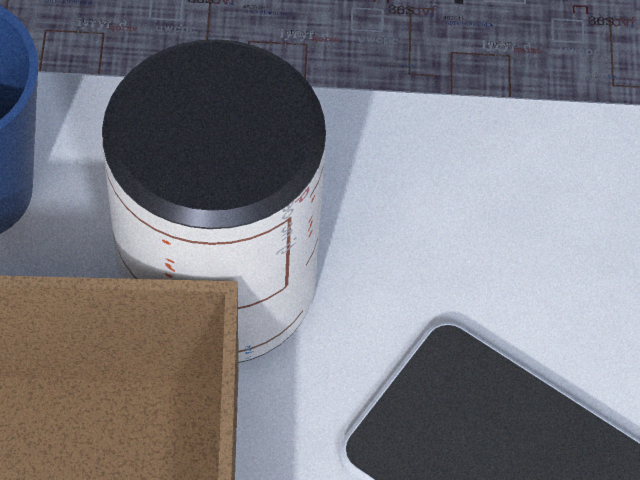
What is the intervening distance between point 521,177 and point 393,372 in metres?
0.101

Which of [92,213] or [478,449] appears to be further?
[92,213]

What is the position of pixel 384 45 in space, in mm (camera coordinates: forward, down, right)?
(1543, -163, 54)

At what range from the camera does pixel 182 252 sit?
60.7cm

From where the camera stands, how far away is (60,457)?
0.660 m

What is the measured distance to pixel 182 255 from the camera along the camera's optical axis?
23.97 inches

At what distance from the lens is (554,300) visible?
0.702 metres

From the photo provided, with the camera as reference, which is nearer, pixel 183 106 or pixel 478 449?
pixel 183 106

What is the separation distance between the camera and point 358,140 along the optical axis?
73.4 cm

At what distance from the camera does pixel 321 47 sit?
1.540 meters

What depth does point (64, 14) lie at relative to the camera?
60.90 inches

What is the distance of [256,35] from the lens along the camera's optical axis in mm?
1543

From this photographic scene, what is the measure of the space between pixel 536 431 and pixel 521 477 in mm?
19

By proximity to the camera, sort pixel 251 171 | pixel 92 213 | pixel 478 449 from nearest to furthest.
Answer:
pixel 251 171 < pixel 478 449 < pixel 92 213

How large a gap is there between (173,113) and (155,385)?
118 mm

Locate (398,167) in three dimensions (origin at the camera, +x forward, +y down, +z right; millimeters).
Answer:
(729, -29, 31)

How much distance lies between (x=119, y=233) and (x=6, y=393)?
0.084 meters

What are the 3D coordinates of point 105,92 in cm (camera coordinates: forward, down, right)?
(74.1, -5.9, -8.6)

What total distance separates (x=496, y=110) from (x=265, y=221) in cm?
17.9

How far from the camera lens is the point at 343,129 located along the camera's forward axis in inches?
29.00

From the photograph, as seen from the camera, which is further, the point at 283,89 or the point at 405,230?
the point at 405,230

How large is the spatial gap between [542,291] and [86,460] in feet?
0.604

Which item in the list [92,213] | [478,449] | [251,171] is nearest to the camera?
[251,171]
